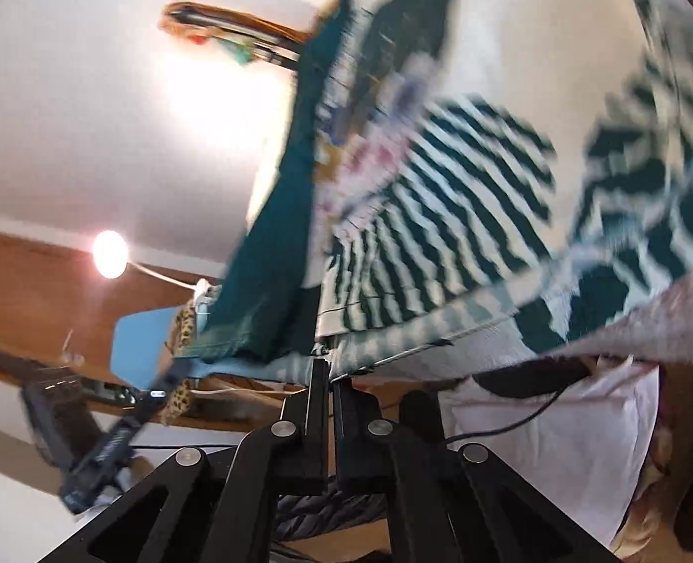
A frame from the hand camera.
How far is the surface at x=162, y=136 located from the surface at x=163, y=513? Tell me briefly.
That's roughly 1.024 m.
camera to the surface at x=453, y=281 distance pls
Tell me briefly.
The depth is 0.083 m.
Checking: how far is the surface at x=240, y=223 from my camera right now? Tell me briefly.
Maybe 1.314 m.
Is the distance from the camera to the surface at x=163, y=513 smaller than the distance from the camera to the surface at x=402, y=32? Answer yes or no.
Yes.
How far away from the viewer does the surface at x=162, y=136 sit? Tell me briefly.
That's 0.756 m.
